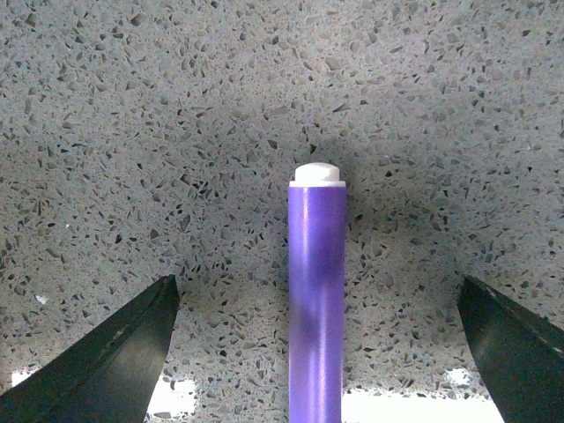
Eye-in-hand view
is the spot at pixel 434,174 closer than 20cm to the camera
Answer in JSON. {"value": true}
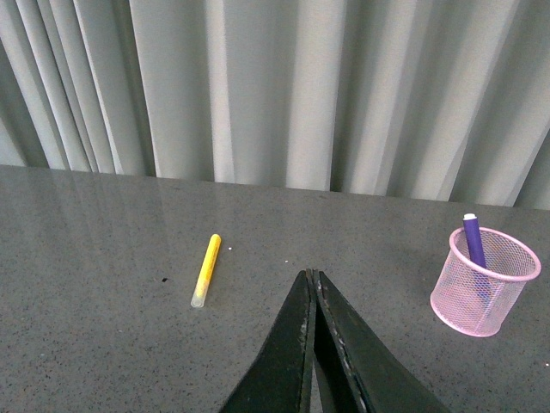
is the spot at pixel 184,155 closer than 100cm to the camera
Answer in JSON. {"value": true}
